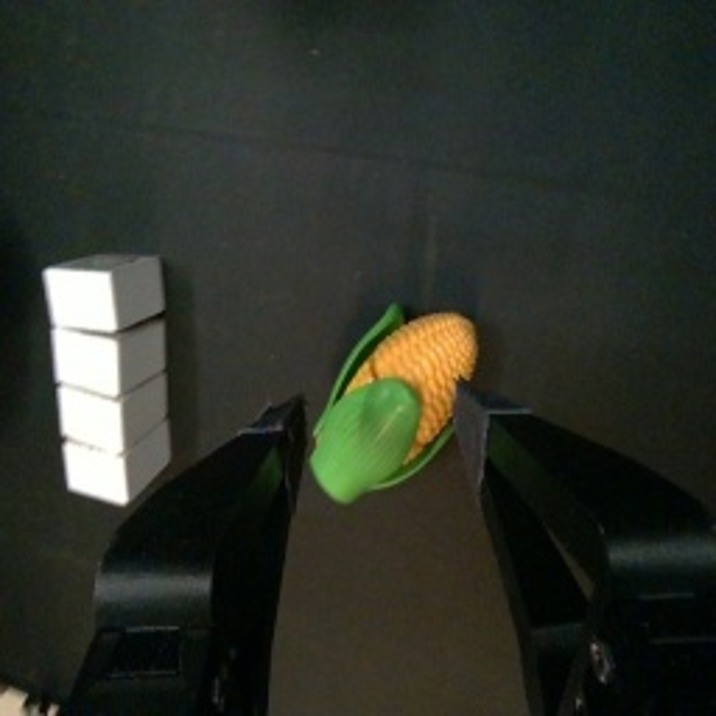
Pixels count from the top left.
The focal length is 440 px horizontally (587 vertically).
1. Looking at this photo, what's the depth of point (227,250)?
21.3 cm
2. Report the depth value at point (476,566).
21.2 cm
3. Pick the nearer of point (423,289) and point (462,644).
Point (423,289)
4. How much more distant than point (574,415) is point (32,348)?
7.7 cm
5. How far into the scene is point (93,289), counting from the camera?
19.7 cm
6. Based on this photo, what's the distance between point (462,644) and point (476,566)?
3.6 cm
